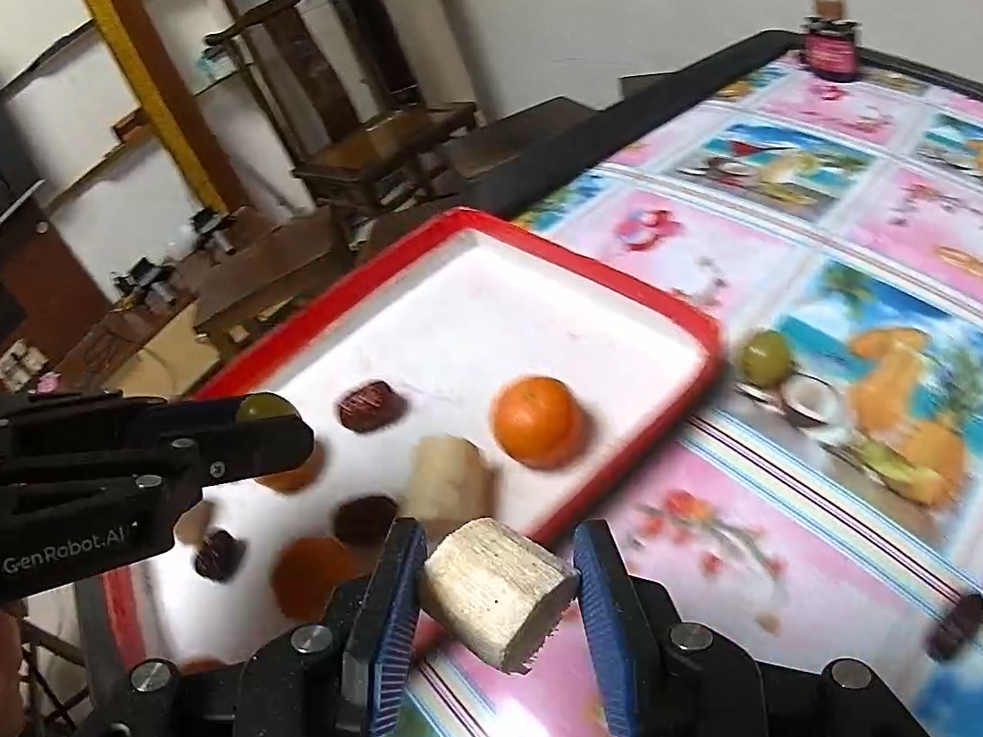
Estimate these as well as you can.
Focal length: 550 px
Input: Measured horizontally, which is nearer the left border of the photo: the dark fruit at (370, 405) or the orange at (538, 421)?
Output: the dark fruit
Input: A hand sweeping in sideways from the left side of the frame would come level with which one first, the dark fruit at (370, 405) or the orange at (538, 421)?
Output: the dark fruit
